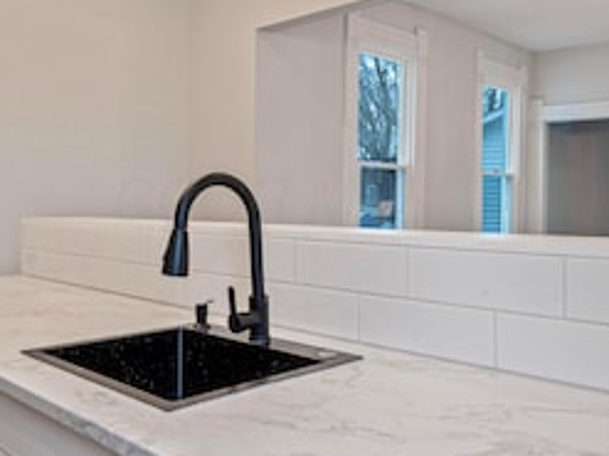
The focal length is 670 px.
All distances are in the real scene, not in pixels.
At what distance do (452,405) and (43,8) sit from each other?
334 centimetres

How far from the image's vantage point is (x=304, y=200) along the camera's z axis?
4.23 m

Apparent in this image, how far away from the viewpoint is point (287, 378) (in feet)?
4.20

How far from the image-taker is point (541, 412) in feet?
3.62

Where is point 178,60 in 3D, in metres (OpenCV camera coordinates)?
(-0.83, -1.11, 4.34)

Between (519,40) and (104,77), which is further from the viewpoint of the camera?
(519,40)

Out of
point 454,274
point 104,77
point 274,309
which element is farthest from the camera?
point 104,77

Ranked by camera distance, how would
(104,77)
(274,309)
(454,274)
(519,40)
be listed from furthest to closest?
1. (519,40)
2. (104,77)
3. (274,309)
4. (454,274)

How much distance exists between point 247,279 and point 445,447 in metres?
0.93

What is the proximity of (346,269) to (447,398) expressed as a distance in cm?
47

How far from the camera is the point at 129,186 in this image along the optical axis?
161 inches

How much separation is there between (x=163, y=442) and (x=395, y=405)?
393 millimetres

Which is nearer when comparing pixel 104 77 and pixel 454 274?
pixel 454 274

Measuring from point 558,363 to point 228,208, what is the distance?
3158 mm

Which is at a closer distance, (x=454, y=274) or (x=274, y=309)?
(x=454, y=274)

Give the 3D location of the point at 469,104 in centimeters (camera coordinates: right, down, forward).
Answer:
(131, -99, 541)

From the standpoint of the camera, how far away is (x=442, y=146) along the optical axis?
512cm

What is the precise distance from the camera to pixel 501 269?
131 cm

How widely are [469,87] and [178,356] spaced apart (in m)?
4.26

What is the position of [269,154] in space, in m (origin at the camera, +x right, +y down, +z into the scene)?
(-0.22, -0.45, 4.02)

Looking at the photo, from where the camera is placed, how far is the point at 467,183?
5402 millimetres

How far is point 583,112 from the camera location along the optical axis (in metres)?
5.93

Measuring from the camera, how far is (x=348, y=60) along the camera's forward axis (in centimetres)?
435
